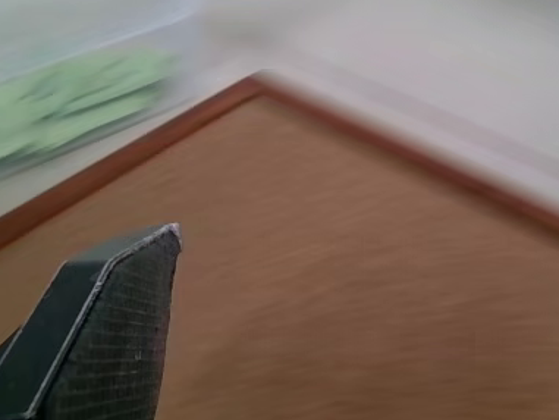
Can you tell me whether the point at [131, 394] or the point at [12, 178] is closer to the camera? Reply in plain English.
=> Weighing the point at [131, 394] against the point at [12, 178] for camera distance, the nearer is the point at [131, 394].
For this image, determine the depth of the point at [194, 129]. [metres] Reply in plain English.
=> Looking through the camera, the point at [194, 129] is about 0.322 m away.
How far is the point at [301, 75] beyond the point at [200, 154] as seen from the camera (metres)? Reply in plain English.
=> The additional distance from the camera to the point at [301, 75], beyond the point at [200, 154], is 0.062 m.
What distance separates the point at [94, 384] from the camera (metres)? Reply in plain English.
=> From the lens, the point at [94, 384] is about 0.067 m away.
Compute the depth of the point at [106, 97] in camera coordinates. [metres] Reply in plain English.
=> The distance between the lens and the point at [106, 97] is 0.353 m.
